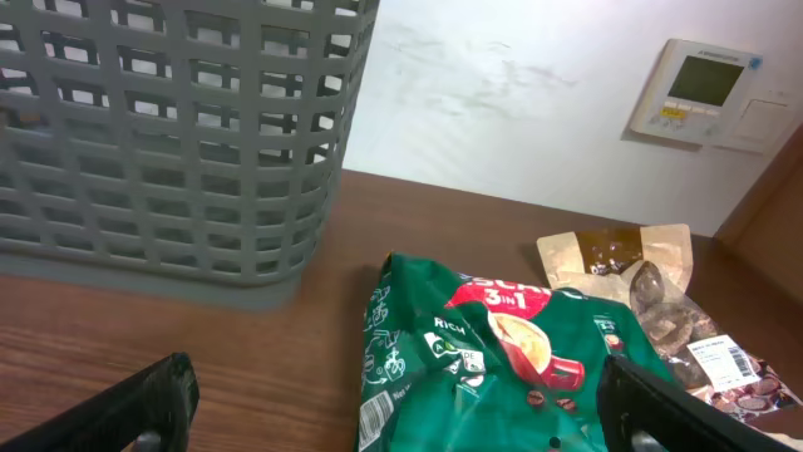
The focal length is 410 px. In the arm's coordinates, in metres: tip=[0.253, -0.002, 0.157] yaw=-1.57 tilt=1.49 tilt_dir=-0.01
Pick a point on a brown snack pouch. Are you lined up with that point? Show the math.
Brown snack pouch: at (653, 283)
Spot straight below the gripper: below the image
Error right in the image ≈ 0.284 m
Error up in the image ≈ 0.266 m
Image right, in the arm's axes = (cos(yaw), sin(yaw)) = (cos(-1.57), sin(-1.57)) = (0.001, -1.000)
Image up, in the arm's axes = (-sin(yaw), cos(yaw)) = (1.000, 0.001)
Move = error right × image right + error up × image up = 0.284 × (0.001, -1.000) + 0.266 × (1.000, 0.001) = (0.266, -0.284) m
Goal = tip + move = (0.253, -0.002) + (0.266, -0.284) = (0.519, -0.286) m
Length of the move = √(0.266² + (-0.284)²) = 0.389 m
Lined up (within 0.02 m)? 0.389 ≥ 0.02, so no
